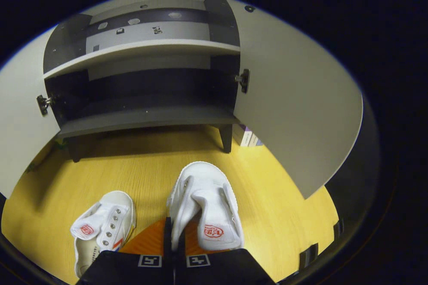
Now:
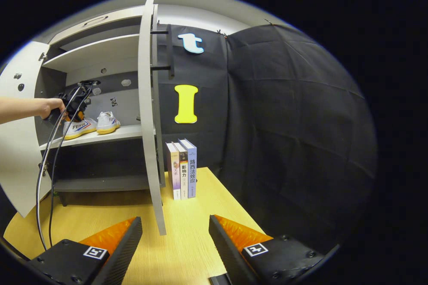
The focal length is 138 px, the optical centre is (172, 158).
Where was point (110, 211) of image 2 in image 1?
[153, 161]
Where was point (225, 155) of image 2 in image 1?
hidden
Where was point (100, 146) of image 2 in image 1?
[130, 76]
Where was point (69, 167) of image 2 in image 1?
[85, 102]
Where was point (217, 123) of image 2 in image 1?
hidden
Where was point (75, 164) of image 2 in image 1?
[92, 101]
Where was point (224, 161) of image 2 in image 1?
hidden
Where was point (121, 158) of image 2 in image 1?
[161, 91]
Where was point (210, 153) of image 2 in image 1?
hidden
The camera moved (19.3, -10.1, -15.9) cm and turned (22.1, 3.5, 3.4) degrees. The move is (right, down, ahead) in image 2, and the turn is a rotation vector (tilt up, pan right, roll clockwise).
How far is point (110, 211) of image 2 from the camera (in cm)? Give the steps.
Match in image 1: (153, 161)
Lens distortion: too large to triangulate
Depth: about 49.8 cm
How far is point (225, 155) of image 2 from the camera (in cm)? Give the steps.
Match in image 1: hidden, so can't triangulate
Depth: about 100.8 cm
